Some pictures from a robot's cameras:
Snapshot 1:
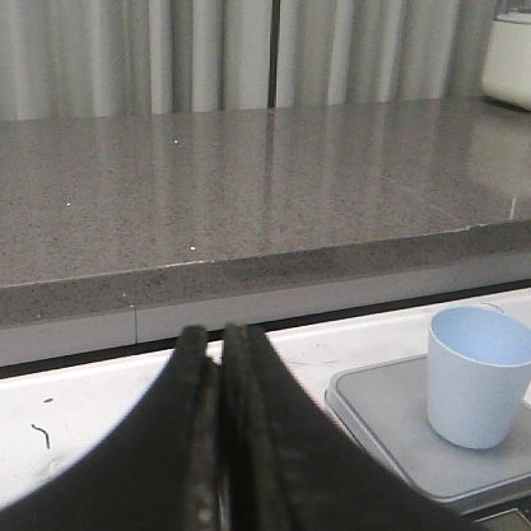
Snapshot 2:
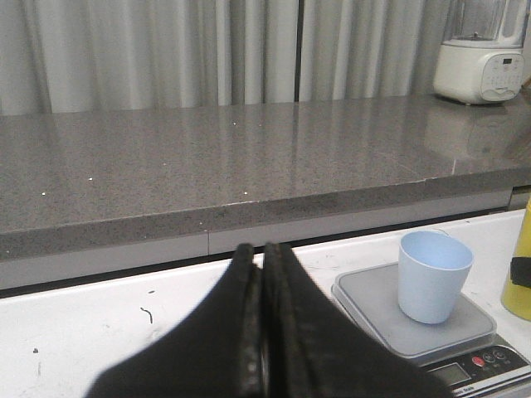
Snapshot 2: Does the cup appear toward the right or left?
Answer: right
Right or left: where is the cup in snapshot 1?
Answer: right
